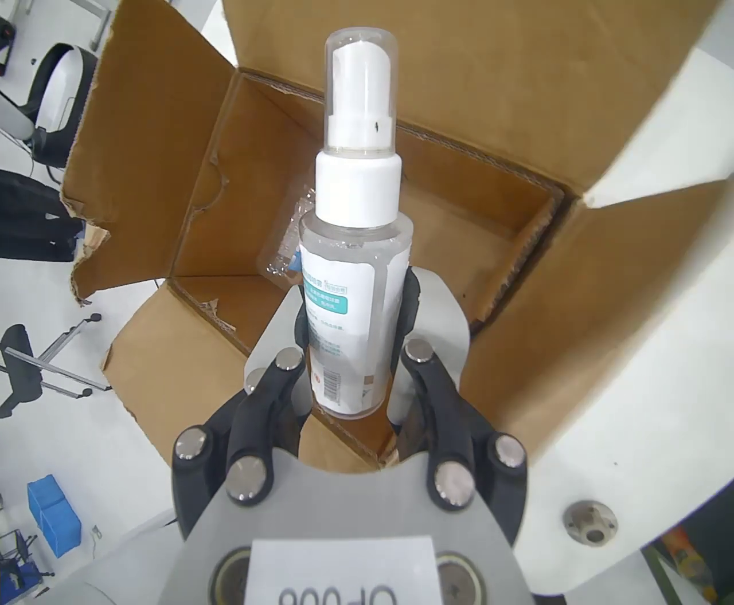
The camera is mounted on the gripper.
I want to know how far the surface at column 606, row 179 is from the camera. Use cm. Close to 26 cm.
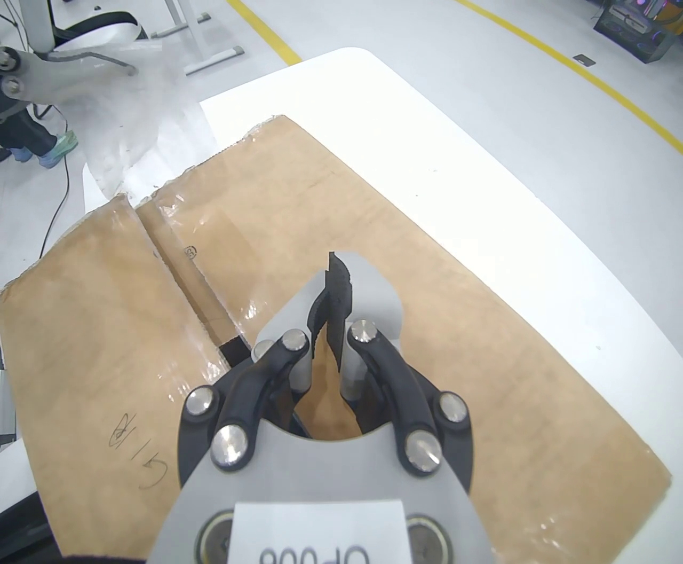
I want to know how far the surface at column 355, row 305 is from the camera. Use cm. Close to 9 cm.
